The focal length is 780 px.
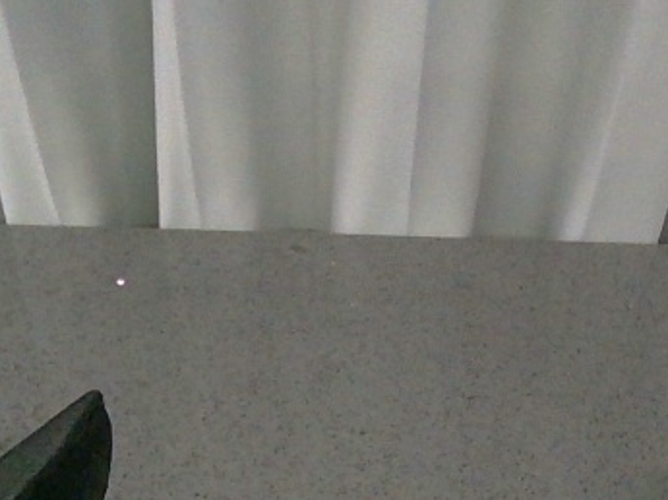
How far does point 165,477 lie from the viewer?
0.434m

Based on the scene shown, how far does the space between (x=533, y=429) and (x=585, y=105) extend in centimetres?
27.7

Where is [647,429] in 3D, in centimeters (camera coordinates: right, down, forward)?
(19.4, 11.1, 47.0)

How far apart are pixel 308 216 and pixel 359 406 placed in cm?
24.4

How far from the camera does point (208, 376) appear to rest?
0.509 meters

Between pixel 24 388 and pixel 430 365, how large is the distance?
26.5 centimetres

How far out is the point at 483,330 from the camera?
0.557 meters

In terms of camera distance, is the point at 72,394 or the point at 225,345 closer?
the point at 72,394

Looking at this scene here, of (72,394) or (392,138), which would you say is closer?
(72,394)

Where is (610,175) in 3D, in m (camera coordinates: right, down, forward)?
(0.227, -0.061, 0.627)

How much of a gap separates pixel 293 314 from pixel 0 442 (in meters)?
0.213

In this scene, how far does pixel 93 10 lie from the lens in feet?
1.942

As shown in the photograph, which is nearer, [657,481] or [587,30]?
[657,481]

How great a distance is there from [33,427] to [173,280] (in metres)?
0.172

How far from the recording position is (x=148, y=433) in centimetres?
46.4

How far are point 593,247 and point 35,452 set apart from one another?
0.633 meters

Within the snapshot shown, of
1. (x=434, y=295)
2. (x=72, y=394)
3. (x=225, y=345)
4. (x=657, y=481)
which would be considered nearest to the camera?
(x=657, y=481)

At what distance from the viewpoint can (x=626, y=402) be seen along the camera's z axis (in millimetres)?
491

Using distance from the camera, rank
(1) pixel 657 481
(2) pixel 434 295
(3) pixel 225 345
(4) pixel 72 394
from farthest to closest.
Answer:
(2) pixel 434 295 > (3) pixel 225 345 > (4) pixel 72 394 > (1) pixel 657 481

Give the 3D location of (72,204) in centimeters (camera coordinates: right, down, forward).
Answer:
(-22.2, -3.8, 66.2)

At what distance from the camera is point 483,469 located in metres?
0.440

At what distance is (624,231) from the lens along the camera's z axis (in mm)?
663

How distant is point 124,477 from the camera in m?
0.434
